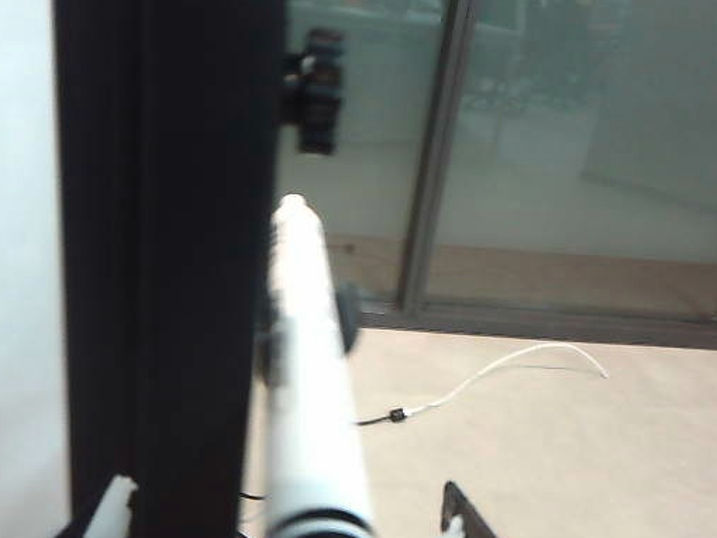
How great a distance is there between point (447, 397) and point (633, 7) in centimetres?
106.1

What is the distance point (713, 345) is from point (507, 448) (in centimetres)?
94.7

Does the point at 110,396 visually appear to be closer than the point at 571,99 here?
Yes

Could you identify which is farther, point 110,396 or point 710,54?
point 710,54

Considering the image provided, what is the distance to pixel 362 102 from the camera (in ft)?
5.238

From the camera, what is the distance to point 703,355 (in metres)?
2.067

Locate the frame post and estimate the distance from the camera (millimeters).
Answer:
(172,217), 104 millimeters

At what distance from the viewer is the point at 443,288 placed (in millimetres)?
1850

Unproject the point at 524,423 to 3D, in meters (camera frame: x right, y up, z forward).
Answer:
(0.411, -0.381, 1.614)

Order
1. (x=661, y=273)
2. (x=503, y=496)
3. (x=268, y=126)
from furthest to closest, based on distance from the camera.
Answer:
(x=661, y=273) → (x=503, y=496) → (x=268, y=126)

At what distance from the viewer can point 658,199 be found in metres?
1.787

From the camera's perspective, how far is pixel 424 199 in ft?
5.550

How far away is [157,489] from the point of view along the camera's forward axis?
12.6cm

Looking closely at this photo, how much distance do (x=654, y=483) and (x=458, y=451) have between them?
17.62 inches

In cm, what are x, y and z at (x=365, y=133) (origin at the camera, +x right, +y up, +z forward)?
(1.8, 35.0, 163.3)

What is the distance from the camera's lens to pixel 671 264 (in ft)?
6.182

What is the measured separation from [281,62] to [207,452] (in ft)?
0.242

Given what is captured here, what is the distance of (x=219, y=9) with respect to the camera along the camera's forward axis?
92mm
